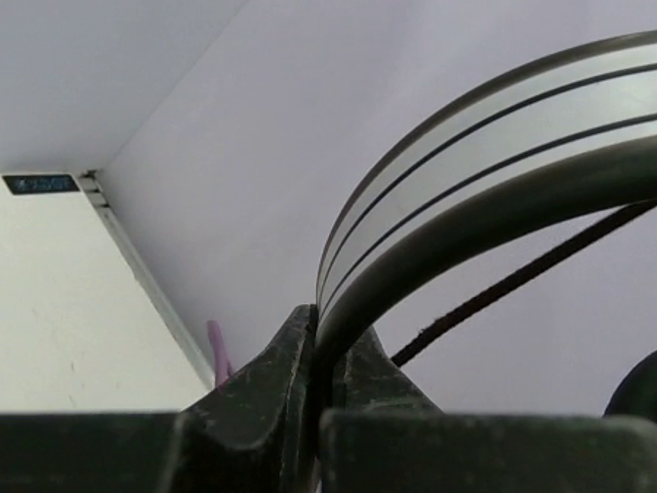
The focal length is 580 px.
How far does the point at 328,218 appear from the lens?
78.5 centimetres

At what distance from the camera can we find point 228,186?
848 millimetres

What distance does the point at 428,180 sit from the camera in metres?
0.100

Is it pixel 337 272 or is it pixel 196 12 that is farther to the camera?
pixel 196 12

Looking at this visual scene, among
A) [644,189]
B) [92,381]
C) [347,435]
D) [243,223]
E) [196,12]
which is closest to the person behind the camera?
[347,435]

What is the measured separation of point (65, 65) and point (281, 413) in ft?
2.405

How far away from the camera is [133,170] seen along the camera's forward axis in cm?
92.6

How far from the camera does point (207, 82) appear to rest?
84.0cm

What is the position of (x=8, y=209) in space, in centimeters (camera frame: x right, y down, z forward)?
(-41.9, -4.8, 76.7)

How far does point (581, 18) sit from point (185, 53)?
1.700 feet

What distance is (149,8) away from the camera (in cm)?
70.2

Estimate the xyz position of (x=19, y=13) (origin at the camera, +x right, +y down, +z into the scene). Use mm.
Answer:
(-317, -239, 603)

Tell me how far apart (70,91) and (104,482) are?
81.0cm

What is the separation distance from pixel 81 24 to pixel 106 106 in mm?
165

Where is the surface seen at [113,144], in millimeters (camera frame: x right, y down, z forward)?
(-333, -159, 907)

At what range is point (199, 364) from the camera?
0.860 metres

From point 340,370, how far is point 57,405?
0.653m

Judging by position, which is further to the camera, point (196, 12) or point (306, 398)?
point (196, 12)

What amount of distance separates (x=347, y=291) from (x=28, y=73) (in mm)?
706

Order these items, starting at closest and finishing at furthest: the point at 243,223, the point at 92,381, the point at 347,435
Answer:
the point at 347,435
the point at 92,381
the point at 243,223

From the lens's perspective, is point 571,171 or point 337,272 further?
point 337,272

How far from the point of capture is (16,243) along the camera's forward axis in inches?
29.37

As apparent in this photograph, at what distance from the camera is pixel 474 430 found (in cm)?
3.4
